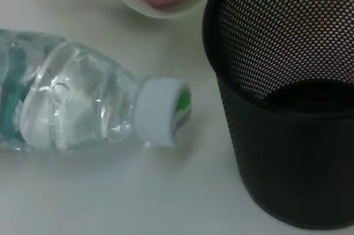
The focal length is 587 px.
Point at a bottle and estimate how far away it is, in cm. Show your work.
Pixel: (22, 100)
Opposite edges: (23, 151), (38, 33)
Apparent size = √((38 - 23)² + (151 - 33)²) = 119 px
Physical size ≈ 5.8 cm
Distance from the camera = focal length × physical size / apparent size = 587 × 5.8 / 119 = 28.6 cm
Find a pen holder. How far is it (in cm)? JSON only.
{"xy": [326, 75], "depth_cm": 29.2}
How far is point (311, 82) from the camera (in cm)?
29.7
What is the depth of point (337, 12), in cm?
24.9
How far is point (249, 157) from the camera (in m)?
0.239
